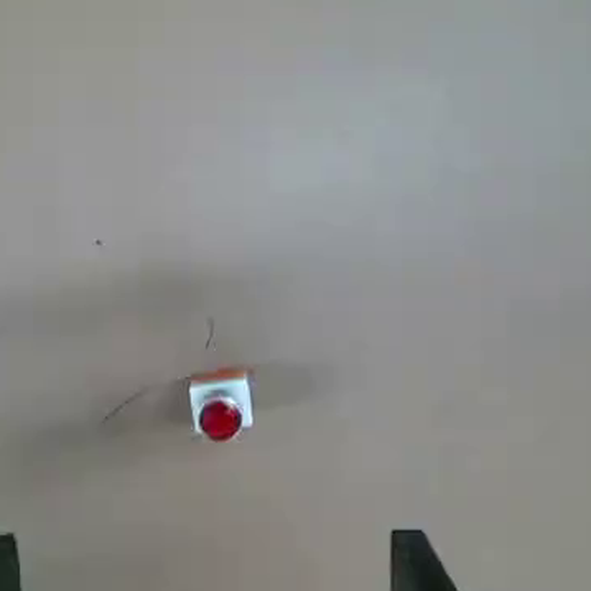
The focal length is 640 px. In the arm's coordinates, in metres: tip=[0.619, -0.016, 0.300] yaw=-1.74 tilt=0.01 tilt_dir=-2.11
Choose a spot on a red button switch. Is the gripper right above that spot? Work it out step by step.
Red button switch: at (219, 407)
Going straight down, the gripper lands at: (231, 342)
Gap right in the image ≈ -0.006 m
Gap up in the image ≈ -0.026 m
Image right, in the arm's axes = (cos(yaw), sin(yaw)) = (cos(-1.74), sin(-1.74)) = (-0.168, -0.986)
Image up, in the arm's axes = (-sin(yaw), cos(yaw)) = (0.986, -0.168)
Move = gap right · image right + gap up · image up = -0.006 · (-0.168, -0.986) + (-0.026) · (0.986, -0.168) = (-0.025, 0.010) m
Goal = tip + move = (0.619, -0.016) + (-0.025, 0.010) = (0.594, -0.006) m
Length of the move = √((-0.025)² + 0.010²) = 0.027 m
Lined up (within 0.02 m)? 0.027 ≥ 0.02, so no
